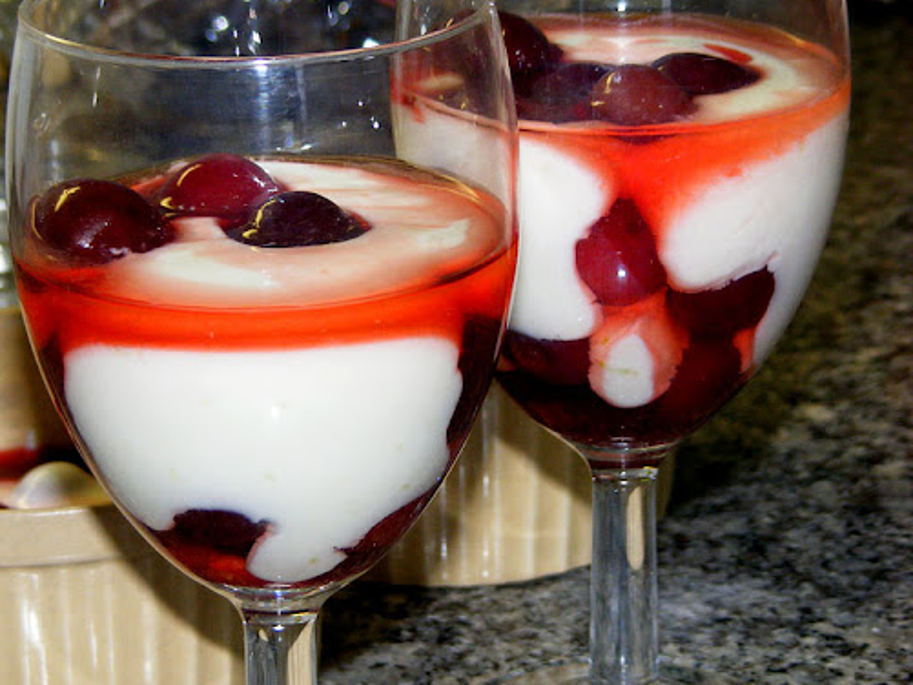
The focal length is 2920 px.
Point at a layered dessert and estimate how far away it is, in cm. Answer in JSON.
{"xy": [266, 348], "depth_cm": 40.2}
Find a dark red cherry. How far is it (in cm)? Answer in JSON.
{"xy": [297, 223], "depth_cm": 40.9}
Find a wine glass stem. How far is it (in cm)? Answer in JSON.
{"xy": [624, 591], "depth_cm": 51.1}
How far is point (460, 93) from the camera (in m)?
0.427
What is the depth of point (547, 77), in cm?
45.7
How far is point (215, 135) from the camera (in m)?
0.413
